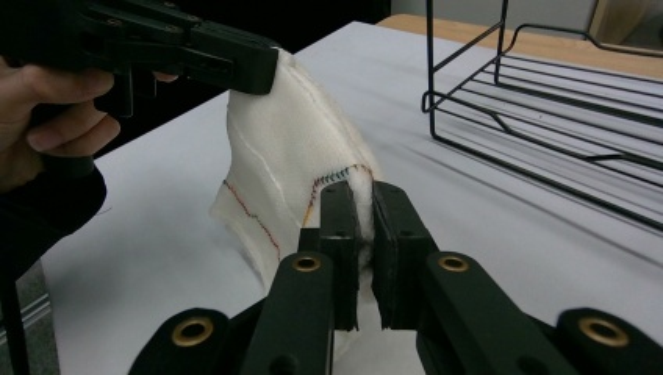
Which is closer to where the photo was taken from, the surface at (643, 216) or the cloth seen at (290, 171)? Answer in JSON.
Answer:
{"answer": "cloth seen at (290, 171)"}
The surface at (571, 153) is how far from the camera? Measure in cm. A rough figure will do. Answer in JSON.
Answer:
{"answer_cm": 26}
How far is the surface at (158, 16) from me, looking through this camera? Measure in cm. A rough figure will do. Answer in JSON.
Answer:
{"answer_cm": 17}
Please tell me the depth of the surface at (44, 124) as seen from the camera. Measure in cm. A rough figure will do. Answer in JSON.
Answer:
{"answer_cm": 17}
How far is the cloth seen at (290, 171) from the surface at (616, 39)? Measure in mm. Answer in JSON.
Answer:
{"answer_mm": 1807}
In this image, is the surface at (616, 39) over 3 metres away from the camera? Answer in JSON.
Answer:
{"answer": false}
